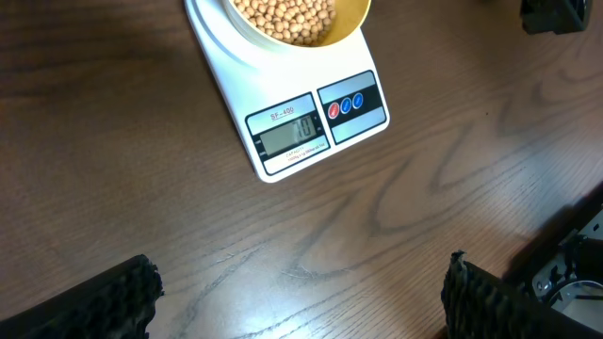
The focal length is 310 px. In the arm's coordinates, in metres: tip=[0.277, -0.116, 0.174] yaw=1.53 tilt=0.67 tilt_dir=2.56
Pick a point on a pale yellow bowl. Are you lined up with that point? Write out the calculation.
Pale yellow bowl: pixel (246, 28)
Where the gripper would land if lowered straight down: (222, 228)
Offset right in the picture ≈ 0.001 m
Offset up in the picture ≈ 0.145 m
Picture right, in the arm's axes = (cos(yaw), sin(yaw)) = (cos(1.53), sin(1.53)) = (0.041, 0.999)
Picture up, in the arm's axes = (-sin(yaw), cos(yaw)) = (-0.999, 0.041)
Move = offset right × picture right + offset up × picture up = 0.001 × (0.041, 0.999) + 0.145 × (-0.999, 0.041) = (-0.145, 0.007) m
Goal = tip + move = (0.277, -0.116) + (-0.145, 0.007) = (0.132, -0.109) m
Length of the move = √((-0.145)² + 0.007²) = 0.145 m
Lined up (within 0.02 m)? 0.145 ≥ 0.02, so no
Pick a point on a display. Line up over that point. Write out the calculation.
Display: pixel (284, 137)
Where the gripper would land if lowered straight down: (222, 228)
Offset right in the picture ≈ 0.046 m
Offset up in the picture ≈ 0.080 m
Picture right, in the arm's axes = (cos(yaw), sin(yaw)) = (cos(1.53), sin(1.53)) = (0.041, 0.999)
Picture up, in the arm's axes = (-sin(yaw), cos(yaw)) = (-0.999, 0.041)
Move = offset right × picture right + offset up × picture up = 0.046 × (0.041, 0.999) + 0.080 × (-0.999, 0.041) = (-0.078, 0.049) m
Goal = tip + move = (0.277, -0.116) + (-0.078, 0.049) = (0.199, -0.067) m
Length of the move = √((-0.078)² + 0.049²) = 0.092 m
Lined up before moving (within 0.02 m)? 0.092 ≥ 0.02, so no
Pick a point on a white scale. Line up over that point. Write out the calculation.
White scale: pixel (304, 98)
Where the gripper would land if lowered straight down: (222, 228)
Offset right in the picture ≈ 0.063 m
Offset up in the picture ≈ 0.116 m
Picture right, in the arm's axes = (cos(yaw), sin(yaw)) = (cos(1.53), sin(1.53)) = (0.041, 0.999)
Picture up, in the arm's axes = (-sin(yaw), cos(yaw)) = (-0.999, 0.041)
Move = offset right × picture right + offset up × picture up = 0.063 × (0.041, 0.999) + 0.116 × (-0.999, 0.041) = (-0.113, 0.068) m
Goal = tip + move = (0.277, -0.116) + (-0.113, 0.068) = (0.164, -0.048) m
Length of the move = √((-0.113)² + 0.068²) = 0.132 m
Lined up before moving (within 0.02 m)? 0.132 ≥ 0.02, so no
